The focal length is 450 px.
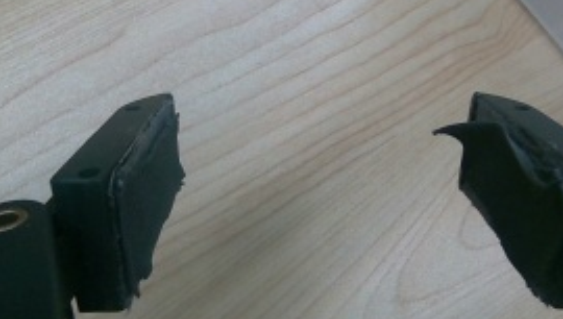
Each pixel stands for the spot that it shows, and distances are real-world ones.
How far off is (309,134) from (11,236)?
107 mm

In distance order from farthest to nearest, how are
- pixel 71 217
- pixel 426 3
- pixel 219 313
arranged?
pixel 426 3 > pixel 219 313 > pixel 71 217

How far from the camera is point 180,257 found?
0.145 m

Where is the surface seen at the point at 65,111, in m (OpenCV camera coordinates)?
(-0.072, -0.016, 0.152)

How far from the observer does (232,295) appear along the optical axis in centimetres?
14.5

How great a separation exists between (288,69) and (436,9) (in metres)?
0.068

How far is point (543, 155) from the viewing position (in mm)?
79

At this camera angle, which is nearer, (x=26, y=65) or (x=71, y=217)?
(x=71, y=217)

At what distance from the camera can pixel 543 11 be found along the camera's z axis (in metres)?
0.184

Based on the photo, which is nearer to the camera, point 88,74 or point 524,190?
point 524,190

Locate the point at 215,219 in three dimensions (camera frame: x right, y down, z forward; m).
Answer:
(-0.021, 0.019, 0.149)

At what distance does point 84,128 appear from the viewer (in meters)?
0.151

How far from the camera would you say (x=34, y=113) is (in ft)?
0.494

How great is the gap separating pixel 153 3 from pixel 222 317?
0.370 feet

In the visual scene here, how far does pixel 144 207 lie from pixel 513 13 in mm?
172

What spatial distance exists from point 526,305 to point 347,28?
0.117 meters

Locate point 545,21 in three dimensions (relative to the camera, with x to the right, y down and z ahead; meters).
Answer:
(0.110, -0.058, 0.183)

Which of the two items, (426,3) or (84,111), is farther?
(426,3)

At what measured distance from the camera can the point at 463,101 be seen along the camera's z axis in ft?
0.559

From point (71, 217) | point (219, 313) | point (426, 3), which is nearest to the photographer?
point (71, 217)

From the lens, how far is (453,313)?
0.151 meters

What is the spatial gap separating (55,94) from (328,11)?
103mm

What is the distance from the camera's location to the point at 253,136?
158 millimetres
